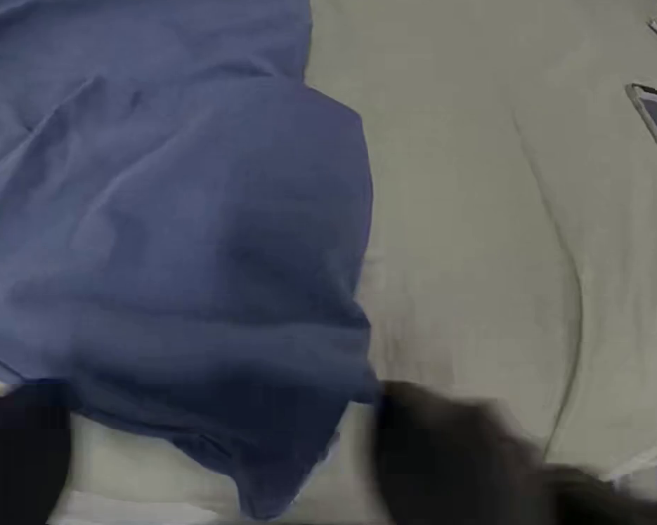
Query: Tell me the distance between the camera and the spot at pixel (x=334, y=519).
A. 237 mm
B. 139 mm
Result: B
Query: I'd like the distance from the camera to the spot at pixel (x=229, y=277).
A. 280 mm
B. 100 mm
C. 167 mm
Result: C
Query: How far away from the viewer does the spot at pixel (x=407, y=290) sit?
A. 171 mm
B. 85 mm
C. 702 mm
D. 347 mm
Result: A
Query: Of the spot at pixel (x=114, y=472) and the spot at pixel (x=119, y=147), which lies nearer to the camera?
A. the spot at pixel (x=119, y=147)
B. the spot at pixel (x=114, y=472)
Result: B
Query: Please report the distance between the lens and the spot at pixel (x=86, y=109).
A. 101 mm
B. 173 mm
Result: B
